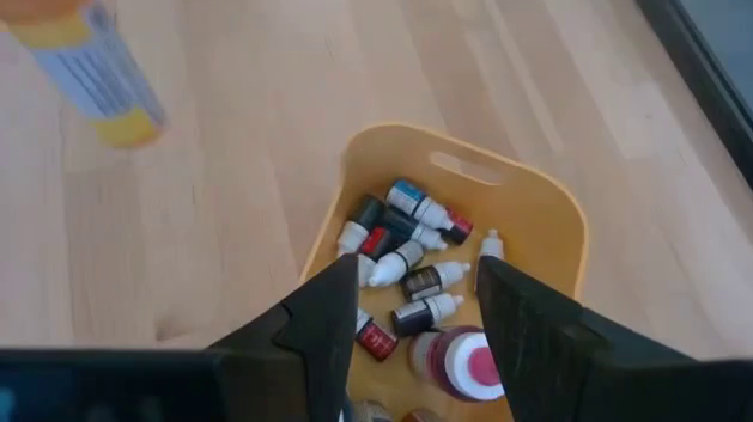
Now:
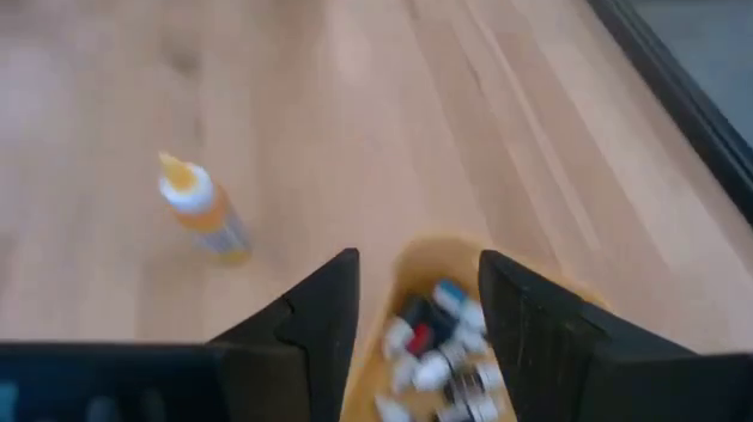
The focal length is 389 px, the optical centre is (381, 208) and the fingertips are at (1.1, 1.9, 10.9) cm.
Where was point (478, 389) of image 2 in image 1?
[434, 282]
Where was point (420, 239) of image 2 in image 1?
[369, 133]
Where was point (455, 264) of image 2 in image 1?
[410, 160]
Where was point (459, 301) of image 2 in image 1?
[417, 202]
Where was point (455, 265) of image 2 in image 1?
[410, 162]
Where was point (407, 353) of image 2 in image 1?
[363, 256]
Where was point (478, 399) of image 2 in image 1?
[434, 292]
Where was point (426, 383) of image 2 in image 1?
[382, 278]
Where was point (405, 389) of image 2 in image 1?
[362, 289]
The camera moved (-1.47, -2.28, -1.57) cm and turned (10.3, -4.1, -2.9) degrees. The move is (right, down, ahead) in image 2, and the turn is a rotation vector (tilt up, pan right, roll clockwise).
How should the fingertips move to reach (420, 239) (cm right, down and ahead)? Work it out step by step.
In image 1: (369, 133)
Lens distortion: small
Corrected for the turn = (369, 133) rotated by (-10.3, 4.1, 2.9) degrees = (399, 204)
Disparity in y = 204 - 239 = -35 px
Pixels from centre = 204 - 208 = -4 px
Depth = (focal length * move down - pixels from centre * move ahead) / disparity = (389 * (-2.28) - (-4) * (-1.57)) / (-35) = (-886.92 - 6.28) / (-35) = -893.2 / (-35) = 25.5 cm
Right of the camera = (x - centre x) * depth / focal length = (420 - 381) * 25.5 / 389 = 2.6 cm
Down from the camera = (y - centre y) * depth / focal length = (239 - 208) * 25.5 / 389 = 2.0 cm
From the fingertips = (right, down, depth) - fingertips = (2.6, 2.0, 25.5) - (1.1, 1.9, 10.9) = (1.5, 0.1, 14.6) cm
If I closed now, would that point be between the fingertips? no
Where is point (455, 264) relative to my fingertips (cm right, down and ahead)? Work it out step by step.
In image 1: (410, 160)
Lens distortion: small
Corrected for the turn = (410, 160) rotated by (-10.3, 4.1, 2.9) degrees = (439, 232)
Disparity in y = 232 - 264 = -32 px
Pixels from centre = 232 - 208 = 24 px
Depth = (focal length * move down - pixels from centre * move ahead) / disparity = (389 * (-2.28) - 24 * (-1.57)) / (-32) = (-886.92 - (-37.68)) / (-32) = -849.24 / (-32) = 26.5 cm
Right of the camera = (x - centre x) * depth / focal length = (455 - 381) * 26.5 / 389 = 5.0 cm
Down from the camera = (y - centre y) * depth / focal length = (264 - 208) * 26.5 / 389 = 3.8 cm
From the fingertips = (right, down, depth) - fingertips = (5.0, 3.8, 26.5) - (1.1, 1.9, 10.9) = (3.9, 1.9, 15.6) cm
If I closed now, would that point be between the fingertips? no
